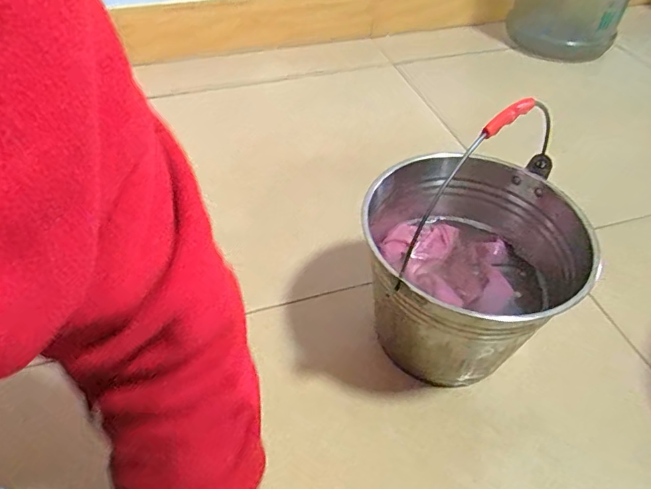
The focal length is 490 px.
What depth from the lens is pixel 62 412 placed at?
1.876ft

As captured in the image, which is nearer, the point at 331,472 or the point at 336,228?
the point at 331,472

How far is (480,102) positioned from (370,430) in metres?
0.73

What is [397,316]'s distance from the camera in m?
0.54

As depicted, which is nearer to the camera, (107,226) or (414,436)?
(107,226)

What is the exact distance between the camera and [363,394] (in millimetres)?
609

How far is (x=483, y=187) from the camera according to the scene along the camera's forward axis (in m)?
0.64

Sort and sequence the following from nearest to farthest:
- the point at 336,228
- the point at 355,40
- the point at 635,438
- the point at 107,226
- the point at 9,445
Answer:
the point at 107,226
the point at 9,445
the point at 635,438
the point at 336,228
the point at 355,40

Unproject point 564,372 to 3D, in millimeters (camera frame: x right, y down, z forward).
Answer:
(309, 165, 641)

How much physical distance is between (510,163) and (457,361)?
0.25 m

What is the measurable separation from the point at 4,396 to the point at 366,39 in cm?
104.6

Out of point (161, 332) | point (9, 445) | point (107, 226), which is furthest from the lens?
point (9, 445)

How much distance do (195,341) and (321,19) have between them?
1128 mm

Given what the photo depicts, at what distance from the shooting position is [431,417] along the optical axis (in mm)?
594

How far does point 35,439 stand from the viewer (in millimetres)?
546

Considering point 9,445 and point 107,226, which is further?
point 9,445

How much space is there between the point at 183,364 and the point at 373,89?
983 millimetres

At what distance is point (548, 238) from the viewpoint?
23.33 inches

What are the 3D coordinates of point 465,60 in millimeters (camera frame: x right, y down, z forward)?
(325, -428, 1153)

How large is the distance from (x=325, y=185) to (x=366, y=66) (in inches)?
15.76

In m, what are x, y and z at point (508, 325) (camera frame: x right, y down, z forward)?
(0.172, 0.076, 0.466)

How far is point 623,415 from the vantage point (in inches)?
23.93

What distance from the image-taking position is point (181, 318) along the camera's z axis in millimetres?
280
